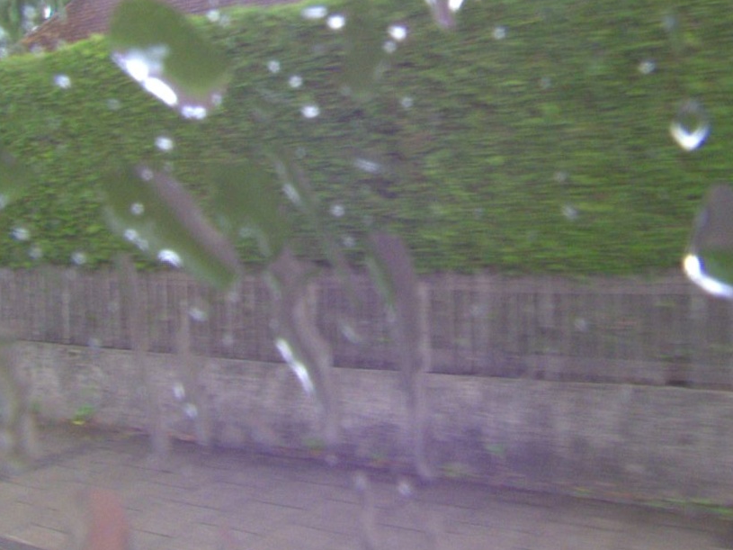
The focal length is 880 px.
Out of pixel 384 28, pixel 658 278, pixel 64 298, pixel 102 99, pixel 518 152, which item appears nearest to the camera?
pixel 658 278

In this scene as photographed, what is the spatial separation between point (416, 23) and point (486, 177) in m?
0.94

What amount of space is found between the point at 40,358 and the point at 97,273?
869mm

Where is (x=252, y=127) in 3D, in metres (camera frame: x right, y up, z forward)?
(-0.69, 0.86, 5.31)

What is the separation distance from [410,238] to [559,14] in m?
1.36

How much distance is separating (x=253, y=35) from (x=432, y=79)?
133 centimetres

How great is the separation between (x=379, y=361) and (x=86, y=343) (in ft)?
7.82

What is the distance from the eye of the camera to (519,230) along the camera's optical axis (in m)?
4.55

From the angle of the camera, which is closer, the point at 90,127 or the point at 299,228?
the point at 299,228

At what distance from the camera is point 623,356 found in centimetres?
435

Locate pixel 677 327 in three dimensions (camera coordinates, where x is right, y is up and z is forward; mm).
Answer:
(1476, -236, 4215)

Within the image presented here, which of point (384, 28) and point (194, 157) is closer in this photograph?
point (384, 28)

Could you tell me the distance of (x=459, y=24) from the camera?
467cm

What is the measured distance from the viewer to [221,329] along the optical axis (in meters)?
5.58

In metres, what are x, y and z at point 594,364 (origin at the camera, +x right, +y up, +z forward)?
(1.14, -0.42, 4.44)

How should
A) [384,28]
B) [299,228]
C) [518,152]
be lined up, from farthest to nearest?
[299,228] → [384,28] → [518,152]

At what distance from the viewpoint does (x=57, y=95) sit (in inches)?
246

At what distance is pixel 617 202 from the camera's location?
4.30 m

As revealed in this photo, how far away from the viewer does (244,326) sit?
5.53 m

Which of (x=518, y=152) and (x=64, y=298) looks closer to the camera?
(x=518, y=152)

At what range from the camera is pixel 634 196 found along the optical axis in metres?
4.27

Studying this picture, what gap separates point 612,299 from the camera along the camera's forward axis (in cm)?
441

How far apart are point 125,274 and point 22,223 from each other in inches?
43.1
